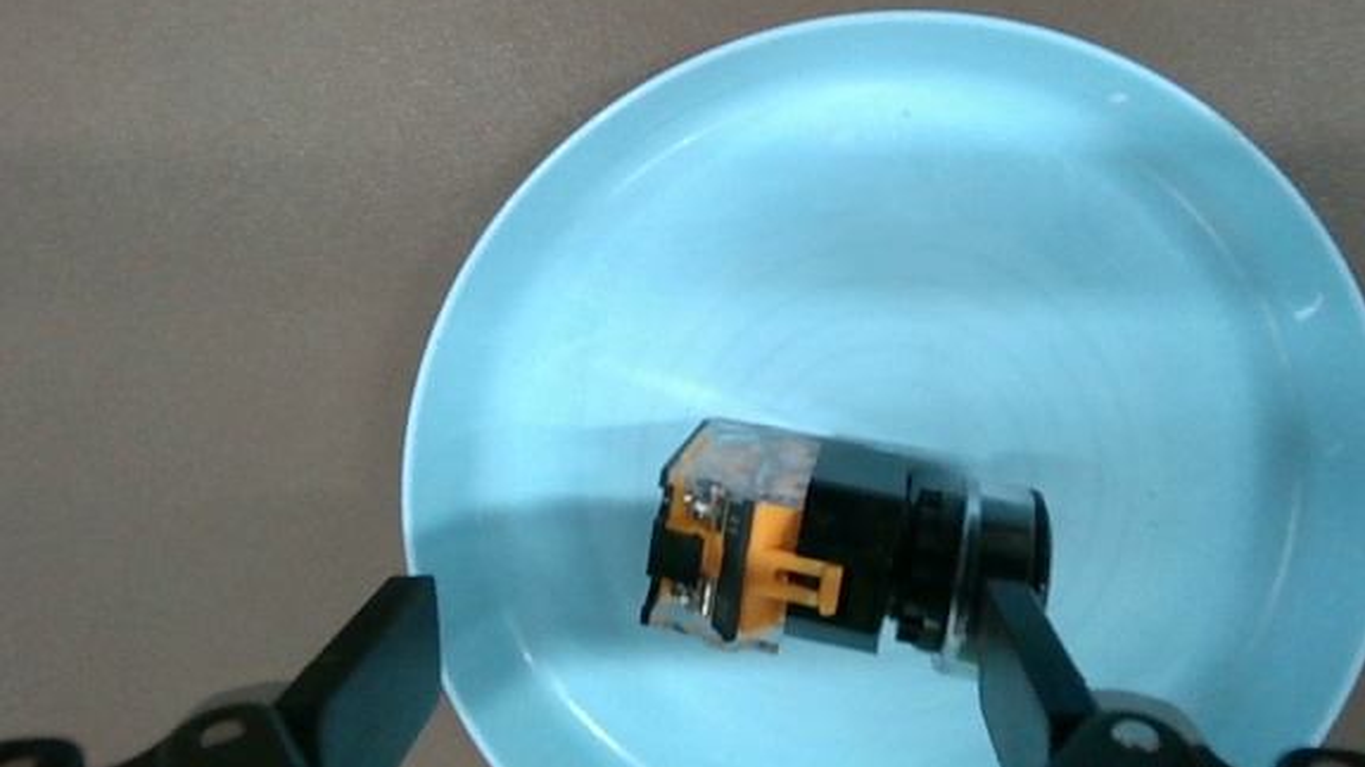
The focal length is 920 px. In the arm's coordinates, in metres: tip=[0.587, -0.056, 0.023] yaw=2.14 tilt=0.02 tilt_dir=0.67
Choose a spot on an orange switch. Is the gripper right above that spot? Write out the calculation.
Orange switch: pixel (836, 540)
Where the gripper would land: (709, 631)
Offset right in the image ≈ 0.022 m
Offset up in the image ≈ 0.018 m
Image right, in the arm's axes = (cos(yaw), sin(yaw)) = (cos(2.14), sin(2.14)) = (-0.539, 0.842)
Image up, in the arm's axes = (-sin(yaw), cos(yaw)) = (-0.842, -0.539)
Move = offset right × image right + offset up × image up = 0.022 × (-0.539, 0.842) + 0.018 × (-0.842, -0.539) = (-0.027, 0.009) m
Target = tip + move = (0.587, -0.056) + (-0.027, 0.009) = (0.560, -0.047) m
Distance to move = √((-0.027)² + 0.009²) = 0.028 m
Lined up (within 0.02 m)? 0.028 ≥ 0.02, so no
